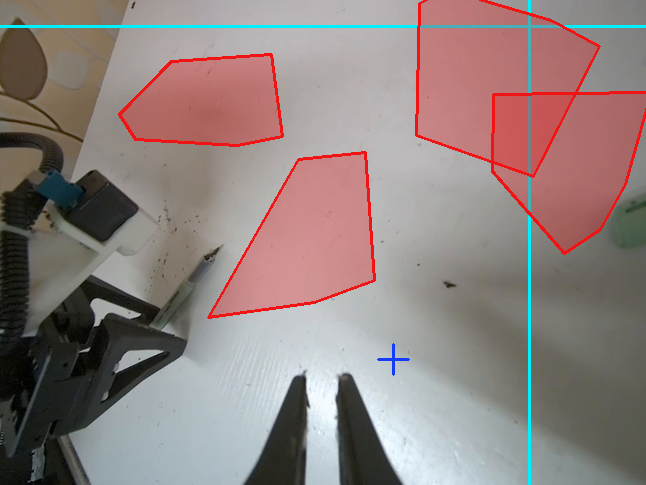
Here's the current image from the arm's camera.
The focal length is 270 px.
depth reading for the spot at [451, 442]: 14cm
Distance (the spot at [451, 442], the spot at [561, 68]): 18cm
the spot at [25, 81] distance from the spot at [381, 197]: 66cm
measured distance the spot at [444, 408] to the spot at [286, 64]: 26cm
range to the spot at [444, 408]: 14cm
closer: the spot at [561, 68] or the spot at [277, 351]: the spot at [561, 68]
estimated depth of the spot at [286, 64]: 24cm
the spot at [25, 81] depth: 45cm
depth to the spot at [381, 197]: 17cm
